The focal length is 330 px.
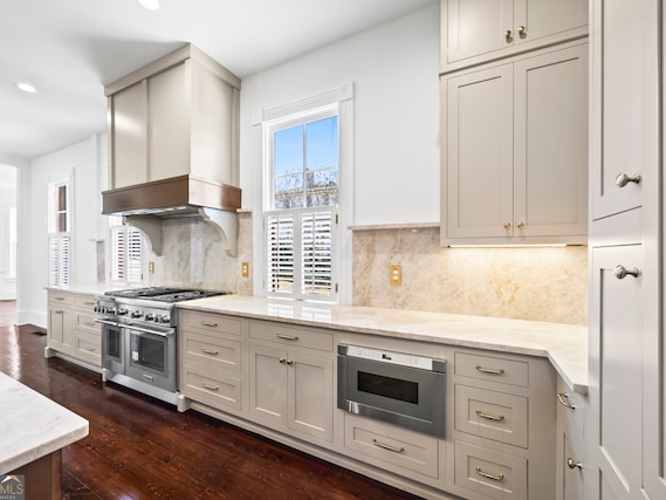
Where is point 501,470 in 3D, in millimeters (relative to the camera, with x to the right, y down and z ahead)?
(811, 1062, 1611)

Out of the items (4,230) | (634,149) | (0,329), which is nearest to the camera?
(634,149)

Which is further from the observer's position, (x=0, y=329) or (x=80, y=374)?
(x=0, y=329)

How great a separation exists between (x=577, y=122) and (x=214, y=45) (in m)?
2.72

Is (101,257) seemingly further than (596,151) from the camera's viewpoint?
Yes

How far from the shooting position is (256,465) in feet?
6.87

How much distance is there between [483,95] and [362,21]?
4.05ft

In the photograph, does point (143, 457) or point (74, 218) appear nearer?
point (143, 457)

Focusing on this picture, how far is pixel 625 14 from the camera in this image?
874 mm

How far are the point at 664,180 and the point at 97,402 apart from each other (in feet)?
12.9

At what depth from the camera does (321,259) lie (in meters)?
2.80

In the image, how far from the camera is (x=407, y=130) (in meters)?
2.45

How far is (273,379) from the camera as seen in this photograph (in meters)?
2.28

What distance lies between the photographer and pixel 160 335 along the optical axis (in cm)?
280

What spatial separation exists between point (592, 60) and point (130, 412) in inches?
144

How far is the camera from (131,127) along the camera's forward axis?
3263 mm

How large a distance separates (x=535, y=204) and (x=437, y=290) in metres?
0.84

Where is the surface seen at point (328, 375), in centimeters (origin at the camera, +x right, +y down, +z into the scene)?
(-3, 79, 206)

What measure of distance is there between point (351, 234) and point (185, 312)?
5.00 ft

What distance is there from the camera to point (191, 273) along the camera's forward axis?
3.62m

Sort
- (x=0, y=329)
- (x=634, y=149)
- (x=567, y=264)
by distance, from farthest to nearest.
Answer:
(x=0, y=329) → (x=567, y=264) → (x=634, y=149)

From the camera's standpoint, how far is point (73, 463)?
2.11m

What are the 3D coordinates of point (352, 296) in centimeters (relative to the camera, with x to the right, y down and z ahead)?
(16, 38, 266)
